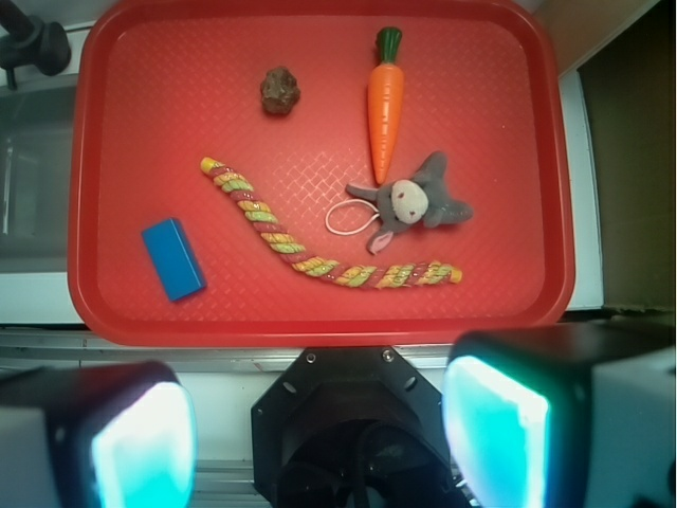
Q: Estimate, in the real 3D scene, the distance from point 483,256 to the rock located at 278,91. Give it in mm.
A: 222
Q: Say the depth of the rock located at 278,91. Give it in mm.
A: 285
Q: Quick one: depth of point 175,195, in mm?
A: 294
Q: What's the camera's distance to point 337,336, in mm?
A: 276
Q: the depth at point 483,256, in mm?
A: 295
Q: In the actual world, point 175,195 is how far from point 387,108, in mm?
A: 193
